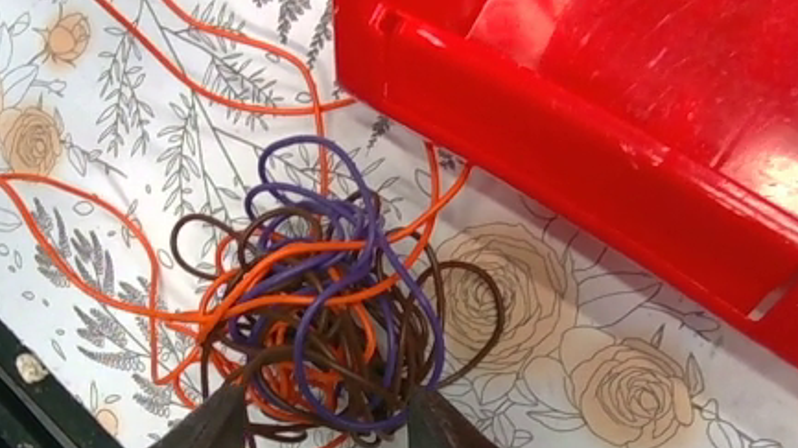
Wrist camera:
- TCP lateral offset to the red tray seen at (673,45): Right: 0.080 metres
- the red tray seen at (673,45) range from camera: 0.167 metres
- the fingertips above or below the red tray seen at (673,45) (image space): Below
